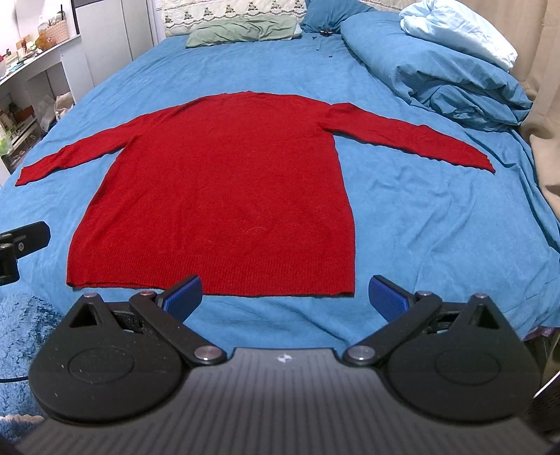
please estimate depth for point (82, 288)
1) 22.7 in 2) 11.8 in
2)
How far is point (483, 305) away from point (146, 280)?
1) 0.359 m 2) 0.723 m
1)
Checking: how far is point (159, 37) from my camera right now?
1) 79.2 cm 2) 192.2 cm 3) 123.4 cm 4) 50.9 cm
3)
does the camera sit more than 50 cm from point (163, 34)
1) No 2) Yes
2)
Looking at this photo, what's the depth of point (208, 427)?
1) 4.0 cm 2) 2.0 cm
1)
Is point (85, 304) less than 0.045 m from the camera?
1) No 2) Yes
1)
